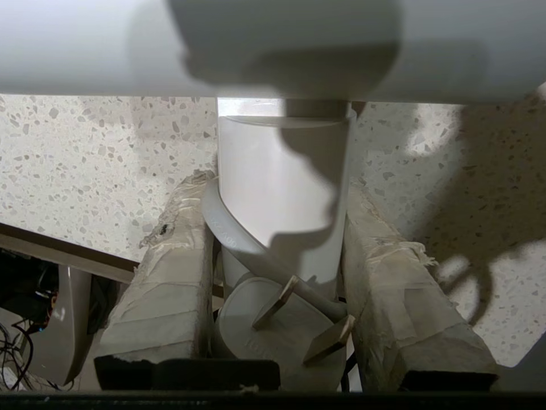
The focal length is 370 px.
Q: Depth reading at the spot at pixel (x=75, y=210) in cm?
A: I'd say 19.2 centimetres.
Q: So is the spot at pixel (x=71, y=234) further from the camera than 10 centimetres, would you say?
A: yep
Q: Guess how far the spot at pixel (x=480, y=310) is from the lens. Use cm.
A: I'd estimate 21.6 centimetres.
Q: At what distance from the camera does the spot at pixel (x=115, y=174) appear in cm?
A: 18.4 centimetres.
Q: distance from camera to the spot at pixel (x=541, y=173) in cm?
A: Somewhere near 18.6 centimetres.
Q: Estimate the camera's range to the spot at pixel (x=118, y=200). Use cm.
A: Around 18.9 centimetres.
